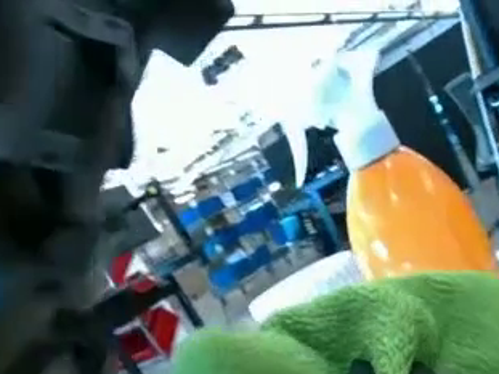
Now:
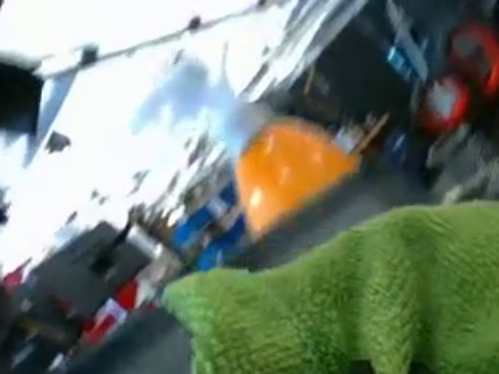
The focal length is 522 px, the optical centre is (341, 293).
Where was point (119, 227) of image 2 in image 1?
[135, 194]
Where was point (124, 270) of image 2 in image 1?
[131, 237]
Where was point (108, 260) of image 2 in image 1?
[113, 225]
